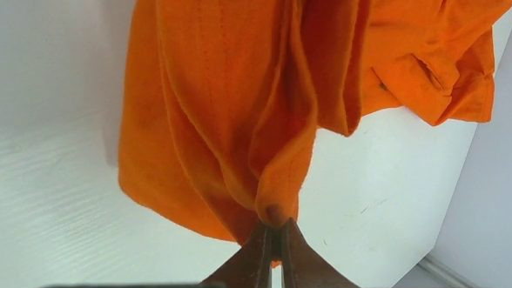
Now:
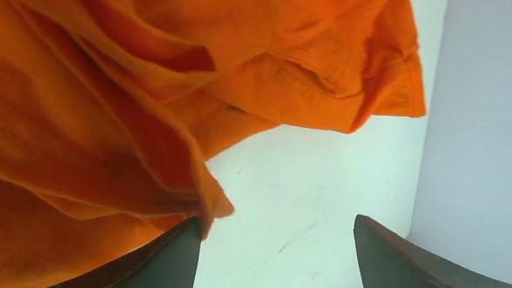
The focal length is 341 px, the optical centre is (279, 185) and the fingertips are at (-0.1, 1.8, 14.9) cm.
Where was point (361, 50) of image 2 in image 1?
[455, 67]
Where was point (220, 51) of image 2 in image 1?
[391, 46]
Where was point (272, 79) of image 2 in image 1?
[409, 72]
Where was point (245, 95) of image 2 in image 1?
[392, 78]
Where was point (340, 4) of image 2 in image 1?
[452, 32]
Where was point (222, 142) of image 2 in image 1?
[370, 107]
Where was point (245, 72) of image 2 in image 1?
[396, 63]
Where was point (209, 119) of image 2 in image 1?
[368, 90]
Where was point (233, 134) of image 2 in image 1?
[375, 104]
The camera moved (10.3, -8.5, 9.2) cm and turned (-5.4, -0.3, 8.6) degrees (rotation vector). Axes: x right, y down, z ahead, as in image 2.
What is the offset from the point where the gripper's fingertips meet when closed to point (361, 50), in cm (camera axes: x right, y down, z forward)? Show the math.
In image 1: (455, 67)
Lens distortion: small
With the camera's turn undone = (455, 67) rotated by (5.4, 0.3, -8.6) degrees = (442, 3)
Parallax in x = 442 - 361 = 81 px
Pixels from centre = 442 - 279 = 163 px
Depth = (focal length × move right - pixels from centre × move ahead) / parallax = (341 × 10.3 - 163 × 9.2) / 81 = (3512.3 - 1499.6) / 81 = 2012.7 / 81 = 24.8 cm
Right of the camera ≈ 6.0 cm
Down from the camera ≈ -10.0 cm
From the fingertips = (right, down, depth) - fingertips = (6.0, -10.0, 24.8) - (-0.1, 1.8, 14.9) = (6.1, -11.8, 9.9) cm
Would closing now pinch that exact spot? no
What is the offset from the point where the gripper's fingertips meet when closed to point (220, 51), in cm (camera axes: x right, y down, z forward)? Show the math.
In image 1: (391, 46)
Lens distortion: small
With the camera's turn undone = (391, 46) rotated by (5.4, 0.3, -8.6) degrees = (373, -10)
Parallax in x = 373 - 220 = 153 px
Pixels from centre = 373 - 279 = 94 px
Depth = (focal length × move right - pixels from centre × move ahead) / parallax = (341 × 10.3 - 94 × 9.2) / 153 = (3512.3 - 864.8) / 153 = 2647.5 / 153 = 17.3 cm
Right of the camera = (x - centre x) × depth / focal length = (220 - 279) × 17.3 / 341 = -3.0 cm
Down from the camera = (y - centre y) × depth / focal length = (51 - 185) × 17.3 / 341 = -6.8 cm
From the fingertips = (right, down, depth) - fingertips = (-3.0, -6.8, 17.3) - (-0.1, 1.8, 14.9) = (-2.9, -8.6, 2.4) cm
Would closing now pinch that exact spot? no
